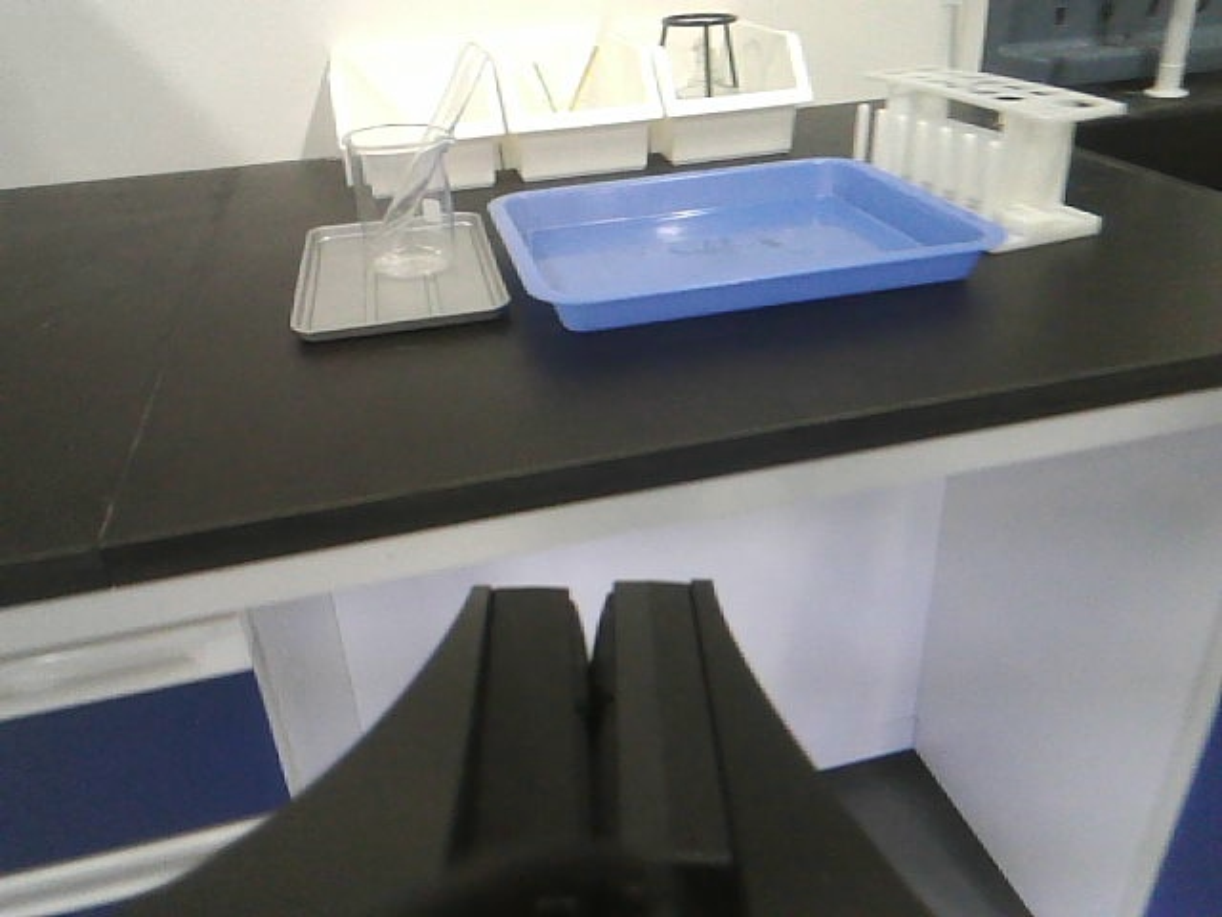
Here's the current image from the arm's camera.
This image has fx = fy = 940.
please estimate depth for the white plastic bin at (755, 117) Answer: 97.9 centimeters
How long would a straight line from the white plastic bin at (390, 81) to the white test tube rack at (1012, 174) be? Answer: 68.6 centimeters
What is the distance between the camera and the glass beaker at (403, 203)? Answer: 69.5 centimeters
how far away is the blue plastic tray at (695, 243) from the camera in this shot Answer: 76.1 centimeters
